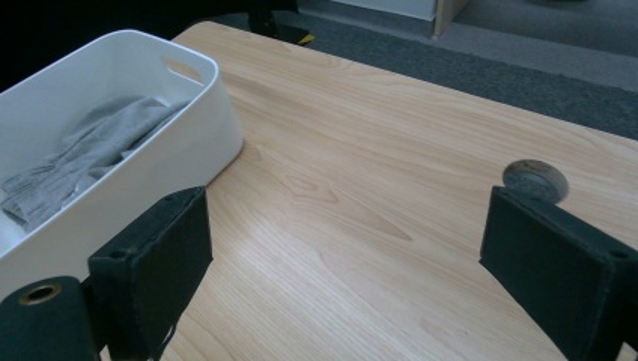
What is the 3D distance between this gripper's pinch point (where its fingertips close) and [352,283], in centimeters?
15.7

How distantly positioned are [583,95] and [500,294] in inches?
47.62

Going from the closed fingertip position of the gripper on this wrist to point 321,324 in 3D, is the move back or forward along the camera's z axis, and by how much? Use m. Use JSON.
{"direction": "forward", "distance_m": 0.124}

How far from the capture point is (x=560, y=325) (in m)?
0.070

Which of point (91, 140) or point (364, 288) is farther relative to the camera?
point (91, 140)

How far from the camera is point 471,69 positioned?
1260 millimetres

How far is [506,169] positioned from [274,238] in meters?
0.215

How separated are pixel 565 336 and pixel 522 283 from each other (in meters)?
0.013

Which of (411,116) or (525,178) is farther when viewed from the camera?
(411,116)

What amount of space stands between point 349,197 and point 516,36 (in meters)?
1.443

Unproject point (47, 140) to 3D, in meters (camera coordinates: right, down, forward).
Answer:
(-0.301, -0.044, 0.360)

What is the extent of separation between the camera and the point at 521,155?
29.5 centimetres

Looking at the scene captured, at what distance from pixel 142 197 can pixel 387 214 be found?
0.667ft

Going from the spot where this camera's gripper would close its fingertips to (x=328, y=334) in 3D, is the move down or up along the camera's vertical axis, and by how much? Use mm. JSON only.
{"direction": "down", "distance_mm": 103}

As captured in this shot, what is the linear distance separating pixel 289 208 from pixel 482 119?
0.213 m

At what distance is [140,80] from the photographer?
0.404 metres

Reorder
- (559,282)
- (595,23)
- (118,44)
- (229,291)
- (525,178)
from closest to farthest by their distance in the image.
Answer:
(559,282) → (229,291) → (525,178) → (118,44) → (595,23)

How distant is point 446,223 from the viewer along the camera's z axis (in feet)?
0.881

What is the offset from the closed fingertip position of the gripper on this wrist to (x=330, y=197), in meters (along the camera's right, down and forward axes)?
(0.002, 0.010, 0.189)

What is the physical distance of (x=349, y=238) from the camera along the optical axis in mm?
274

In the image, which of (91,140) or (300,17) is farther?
(300,17)

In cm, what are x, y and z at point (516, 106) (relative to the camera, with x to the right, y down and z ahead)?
(68.2, -25.4, 111.4)

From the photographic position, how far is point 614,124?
3.295ft

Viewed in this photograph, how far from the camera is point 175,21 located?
4.903 feet

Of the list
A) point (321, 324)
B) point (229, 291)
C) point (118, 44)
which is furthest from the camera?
point (118, 44)

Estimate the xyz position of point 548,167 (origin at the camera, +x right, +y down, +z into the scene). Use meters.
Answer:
(0.203, -0.011, 0.287)

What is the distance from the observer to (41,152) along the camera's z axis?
359mm
